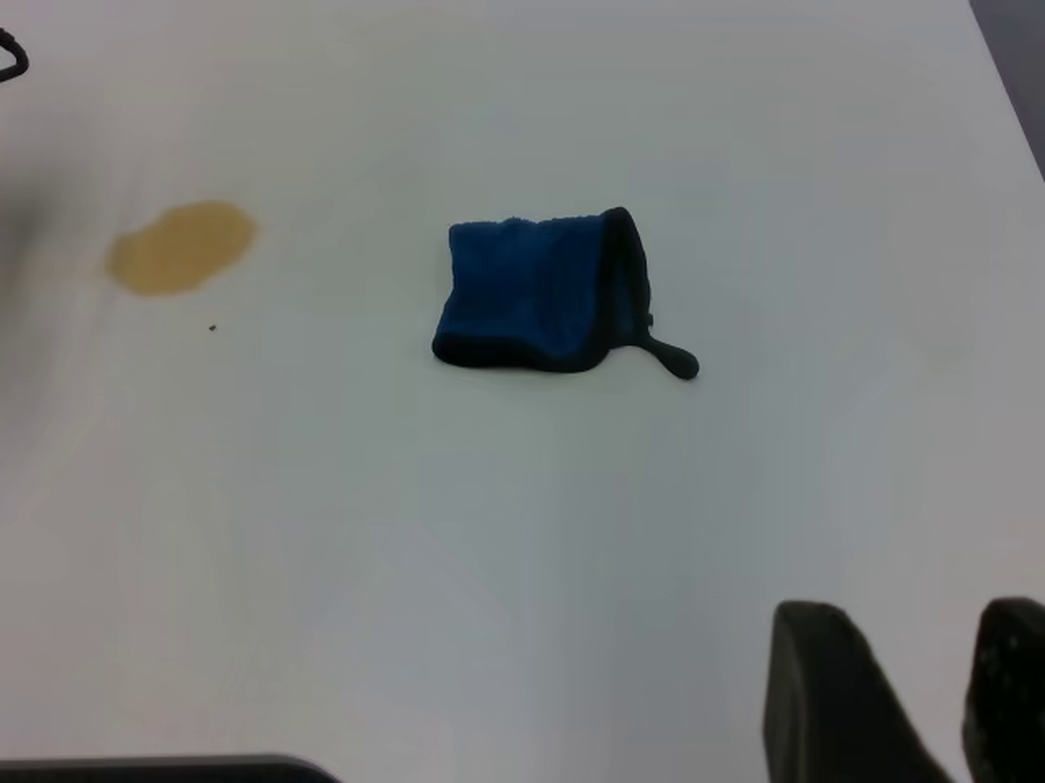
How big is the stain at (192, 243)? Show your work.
Actual size ≈ 8.9 cm
Opposite edges: (120, 283), (247, 213)
Apparent size = sqrt((247 - 120)^2 + (283 - 213)^2) = 145 px
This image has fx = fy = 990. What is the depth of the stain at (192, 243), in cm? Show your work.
Depth = focal length * actual size / apparent size = 990 * 8.9 / 145 = 60.8 cm
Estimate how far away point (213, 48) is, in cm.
72.3
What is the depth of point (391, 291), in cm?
59.8
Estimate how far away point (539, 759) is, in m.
0.448
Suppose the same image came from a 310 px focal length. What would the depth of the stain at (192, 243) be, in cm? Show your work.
Depth = focal length * actual size / apparent size = 310 * 8.9 / 145 = 19.0 cm
